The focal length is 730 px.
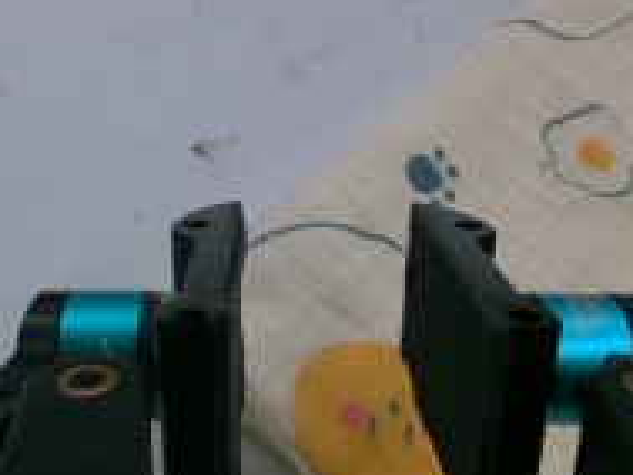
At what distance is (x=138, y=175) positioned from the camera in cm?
18.4

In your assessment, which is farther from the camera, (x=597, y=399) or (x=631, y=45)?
(x=631, y=45)

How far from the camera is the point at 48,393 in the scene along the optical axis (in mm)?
66

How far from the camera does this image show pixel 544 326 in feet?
0.249

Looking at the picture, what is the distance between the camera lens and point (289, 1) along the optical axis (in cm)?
23.4

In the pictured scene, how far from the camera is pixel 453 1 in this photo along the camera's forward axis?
0.247 m

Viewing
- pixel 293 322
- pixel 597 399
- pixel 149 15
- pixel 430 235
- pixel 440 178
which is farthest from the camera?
pixel 149 15

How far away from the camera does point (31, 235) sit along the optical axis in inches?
6.64

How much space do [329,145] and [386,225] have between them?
0.037 m

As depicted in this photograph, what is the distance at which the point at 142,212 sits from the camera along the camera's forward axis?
17.8 centimetres

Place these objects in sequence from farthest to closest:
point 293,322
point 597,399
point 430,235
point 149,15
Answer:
1. point 149,15
2. point 293,322
3. point 430,235
4. point 597,399

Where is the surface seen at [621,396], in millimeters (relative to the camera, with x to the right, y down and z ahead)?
(28, 15, 71)

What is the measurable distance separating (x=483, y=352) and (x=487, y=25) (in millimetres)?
187

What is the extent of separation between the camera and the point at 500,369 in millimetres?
76

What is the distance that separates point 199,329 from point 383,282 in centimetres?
9.5

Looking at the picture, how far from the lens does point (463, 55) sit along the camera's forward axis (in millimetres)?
227

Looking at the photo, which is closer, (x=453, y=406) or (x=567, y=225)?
(x=453, y=406)

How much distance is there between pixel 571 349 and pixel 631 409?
0.040ft

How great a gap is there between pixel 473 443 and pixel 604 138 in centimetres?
15.4

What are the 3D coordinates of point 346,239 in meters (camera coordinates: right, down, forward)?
(0.007, 0.000, 0.169)

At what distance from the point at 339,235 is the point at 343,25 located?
0.091 metres

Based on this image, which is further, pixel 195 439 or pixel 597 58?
pixel 597 58

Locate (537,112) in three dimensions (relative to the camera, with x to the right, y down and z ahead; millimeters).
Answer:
(62, -36, 212)
